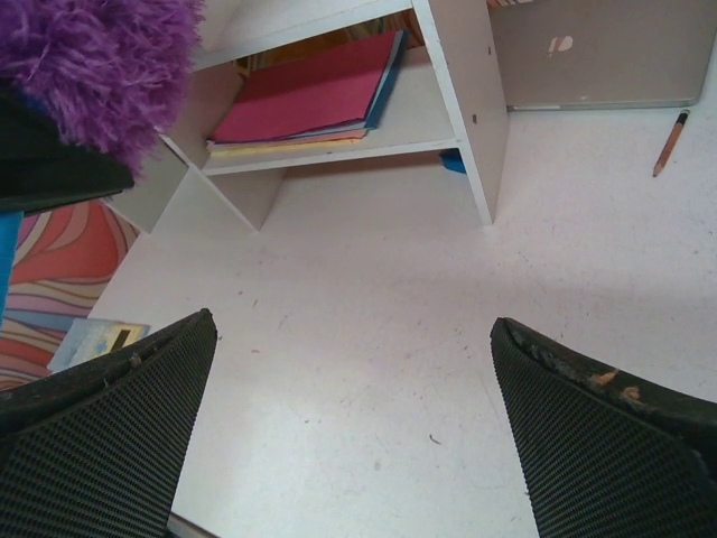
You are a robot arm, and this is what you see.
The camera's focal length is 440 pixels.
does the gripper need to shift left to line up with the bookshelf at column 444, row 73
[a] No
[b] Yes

[a] No

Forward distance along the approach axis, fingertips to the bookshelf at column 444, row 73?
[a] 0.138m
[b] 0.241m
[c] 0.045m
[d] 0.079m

[b] 0.241m

